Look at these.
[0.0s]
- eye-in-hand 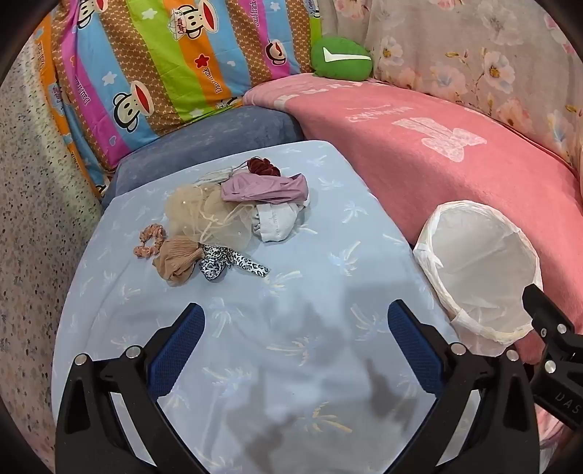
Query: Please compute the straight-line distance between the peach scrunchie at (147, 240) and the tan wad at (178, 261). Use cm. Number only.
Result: 15.0
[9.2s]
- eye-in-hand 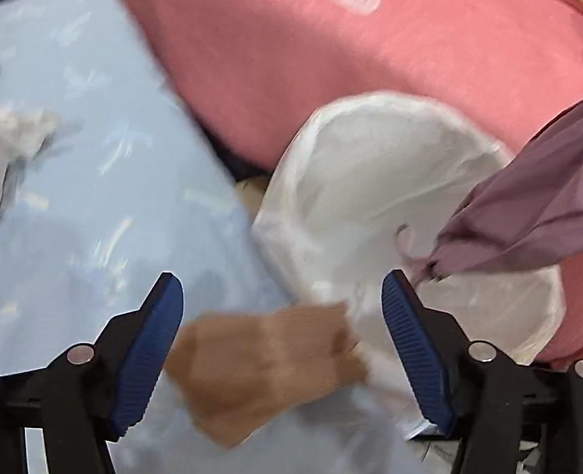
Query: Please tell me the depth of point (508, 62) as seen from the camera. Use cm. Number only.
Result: 36.9
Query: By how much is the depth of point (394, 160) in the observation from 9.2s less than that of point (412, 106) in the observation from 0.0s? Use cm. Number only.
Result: 25.0
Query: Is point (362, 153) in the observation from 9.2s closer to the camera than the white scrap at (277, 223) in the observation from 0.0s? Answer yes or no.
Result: no
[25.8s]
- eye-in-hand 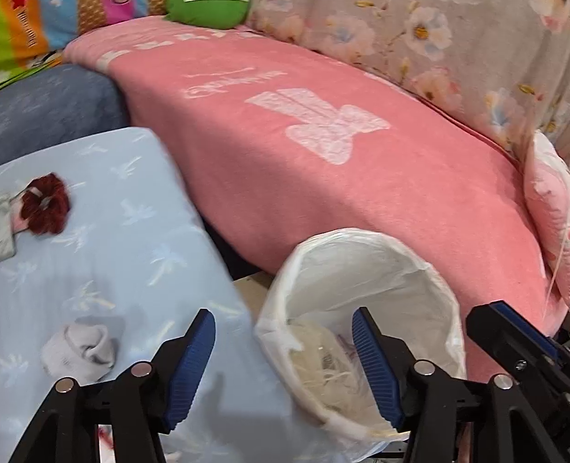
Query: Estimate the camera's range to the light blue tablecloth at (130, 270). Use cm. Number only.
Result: 26.0
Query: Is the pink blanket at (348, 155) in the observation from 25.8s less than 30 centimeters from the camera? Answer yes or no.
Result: no
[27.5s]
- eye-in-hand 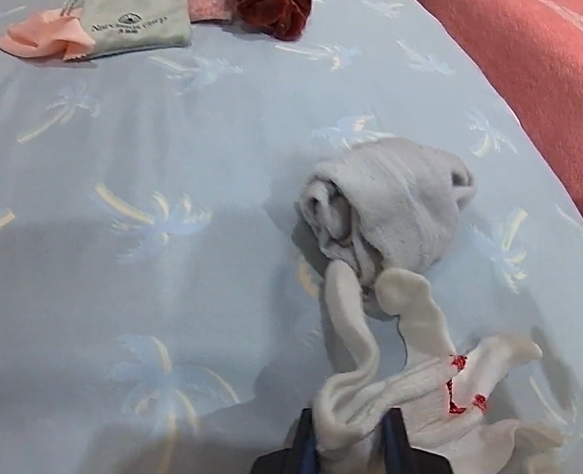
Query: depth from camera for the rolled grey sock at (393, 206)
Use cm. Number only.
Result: 13.6
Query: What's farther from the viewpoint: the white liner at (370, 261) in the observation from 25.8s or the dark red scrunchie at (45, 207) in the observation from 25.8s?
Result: white liner
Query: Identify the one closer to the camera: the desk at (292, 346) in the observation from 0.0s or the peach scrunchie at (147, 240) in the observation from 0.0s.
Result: desk
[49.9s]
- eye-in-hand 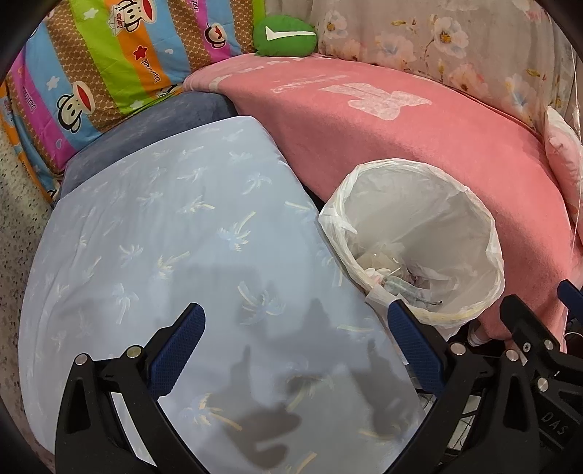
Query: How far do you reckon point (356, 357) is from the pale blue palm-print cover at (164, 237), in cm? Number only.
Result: 26.4
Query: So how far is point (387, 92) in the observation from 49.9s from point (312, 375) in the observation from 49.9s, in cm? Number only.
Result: 62.8
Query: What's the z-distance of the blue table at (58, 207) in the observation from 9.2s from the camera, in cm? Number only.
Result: 21.7
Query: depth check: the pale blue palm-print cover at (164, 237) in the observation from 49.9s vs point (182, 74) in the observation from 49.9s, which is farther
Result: point (182, 74) in the observation from 49.9s
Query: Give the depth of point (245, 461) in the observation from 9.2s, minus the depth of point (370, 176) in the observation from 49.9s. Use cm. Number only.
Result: -13.6
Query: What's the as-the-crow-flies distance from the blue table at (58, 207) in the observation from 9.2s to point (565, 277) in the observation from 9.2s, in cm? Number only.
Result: 47.9
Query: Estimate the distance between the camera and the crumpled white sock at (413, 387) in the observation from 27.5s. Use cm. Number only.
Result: 12.3
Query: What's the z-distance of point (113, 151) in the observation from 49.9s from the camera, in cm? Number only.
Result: 49.7
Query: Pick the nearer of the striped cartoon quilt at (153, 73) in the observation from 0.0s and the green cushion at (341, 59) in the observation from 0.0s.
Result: striped cartoon quilt
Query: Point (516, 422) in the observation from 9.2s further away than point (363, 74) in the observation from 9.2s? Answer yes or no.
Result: no
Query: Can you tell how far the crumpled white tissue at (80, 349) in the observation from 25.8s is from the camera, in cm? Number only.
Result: 16.0
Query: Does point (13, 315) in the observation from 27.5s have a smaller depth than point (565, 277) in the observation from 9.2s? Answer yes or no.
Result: yes
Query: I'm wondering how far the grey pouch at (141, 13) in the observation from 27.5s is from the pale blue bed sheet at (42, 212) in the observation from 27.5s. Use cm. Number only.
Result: 15.4
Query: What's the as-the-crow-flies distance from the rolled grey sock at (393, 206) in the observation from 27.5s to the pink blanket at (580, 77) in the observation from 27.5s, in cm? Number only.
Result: 36.5
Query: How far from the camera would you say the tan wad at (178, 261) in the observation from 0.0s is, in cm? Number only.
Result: 26.9
